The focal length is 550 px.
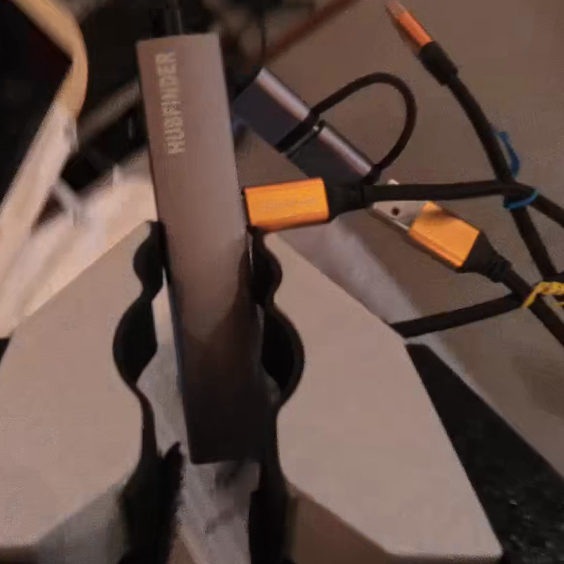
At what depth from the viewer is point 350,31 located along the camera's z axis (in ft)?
1.849

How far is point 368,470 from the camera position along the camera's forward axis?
0.074m

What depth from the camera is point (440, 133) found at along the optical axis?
1.709 ft

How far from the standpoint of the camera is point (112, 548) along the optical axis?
68 millimetres

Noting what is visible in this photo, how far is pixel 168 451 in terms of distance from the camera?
0.470m

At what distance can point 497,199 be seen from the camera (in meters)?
0.495

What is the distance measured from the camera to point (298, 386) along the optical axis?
0.087 metres

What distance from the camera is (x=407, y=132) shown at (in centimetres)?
51.1
